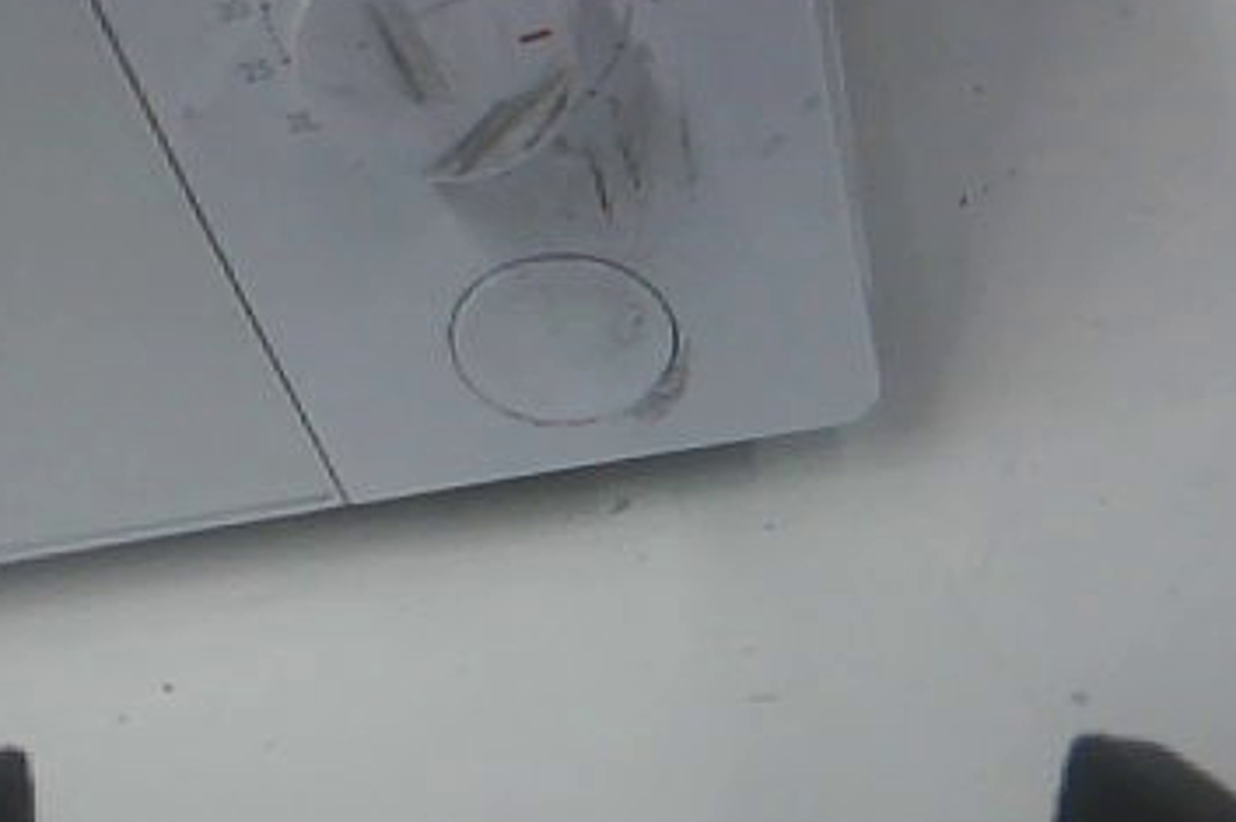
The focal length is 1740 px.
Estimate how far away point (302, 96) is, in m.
0.222
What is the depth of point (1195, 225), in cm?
32.1
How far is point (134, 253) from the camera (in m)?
0.263
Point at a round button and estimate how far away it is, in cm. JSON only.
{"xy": [565, 341], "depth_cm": 27.2}
